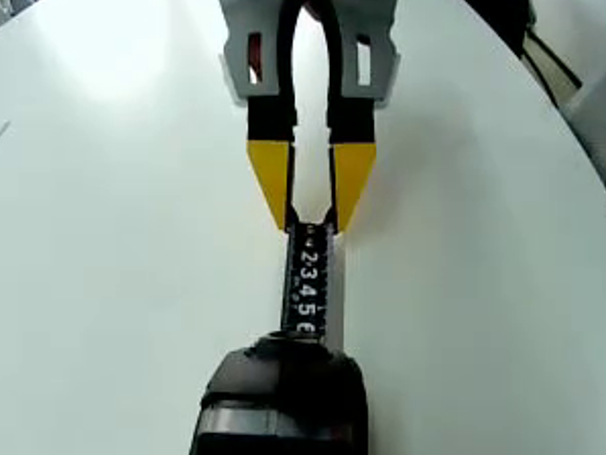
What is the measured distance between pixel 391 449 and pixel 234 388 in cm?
9.9

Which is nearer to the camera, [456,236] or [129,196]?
[456,236]

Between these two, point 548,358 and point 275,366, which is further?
point 548,358

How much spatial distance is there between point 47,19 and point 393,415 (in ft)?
3.628

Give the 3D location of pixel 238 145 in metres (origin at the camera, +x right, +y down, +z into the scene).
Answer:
(-0.046, -0.061, 0.309)

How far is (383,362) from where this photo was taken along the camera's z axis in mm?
185

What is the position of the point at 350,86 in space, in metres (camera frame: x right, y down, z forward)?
(0.023, -0.071, 0.203)

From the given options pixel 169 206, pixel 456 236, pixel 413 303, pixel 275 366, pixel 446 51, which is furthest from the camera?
pixel 446 51

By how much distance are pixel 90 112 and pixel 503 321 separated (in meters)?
0.398

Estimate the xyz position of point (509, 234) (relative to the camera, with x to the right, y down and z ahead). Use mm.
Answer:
(123, -1, 237)

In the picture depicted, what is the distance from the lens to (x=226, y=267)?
0.751ft

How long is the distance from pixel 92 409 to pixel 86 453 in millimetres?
23

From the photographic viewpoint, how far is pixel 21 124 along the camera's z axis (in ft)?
1.317

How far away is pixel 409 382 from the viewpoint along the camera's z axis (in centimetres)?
17.8

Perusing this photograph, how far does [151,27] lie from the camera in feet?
1.846

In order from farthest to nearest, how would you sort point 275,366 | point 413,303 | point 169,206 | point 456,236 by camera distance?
point 169,206
point 456,236
point 413,303
point 275,366

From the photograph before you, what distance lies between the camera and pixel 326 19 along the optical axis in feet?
0.665

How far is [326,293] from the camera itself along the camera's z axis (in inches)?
8.11

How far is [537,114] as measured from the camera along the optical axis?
1.110 ft

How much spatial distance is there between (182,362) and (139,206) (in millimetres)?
124

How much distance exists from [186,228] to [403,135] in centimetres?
16.8

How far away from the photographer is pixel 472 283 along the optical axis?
8.42 inches
